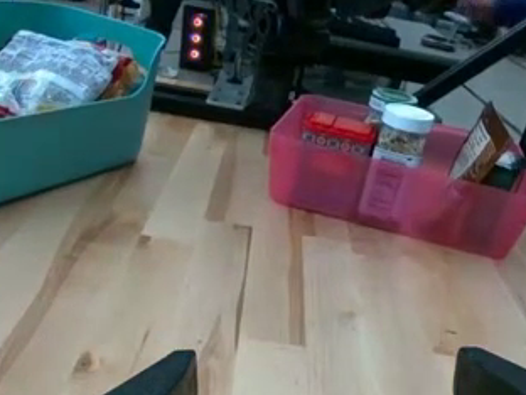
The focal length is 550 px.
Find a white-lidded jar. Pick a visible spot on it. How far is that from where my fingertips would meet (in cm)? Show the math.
Where the fingertips would meet: pixel (330, 371), depth ≈ 11.0 cm
White-lidded jar: pixel (407, 120), depth ≈ 46.9 cm
Ahead = object depth - fingertip depth = 46.9 - 11.0 = 35.9 cm
Right of the fingertips ≈ 9.9 cm
Down from the fingertips ≈ -15.2 cm
Total distance = √(ahead² + right² + down²) = √(35.9² + 9.9² + (-15.2)²) = 40.2 cm
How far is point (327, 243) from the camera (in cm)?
47.6
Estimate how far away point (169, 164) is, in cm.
56.7
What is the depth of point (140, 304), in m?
0.360
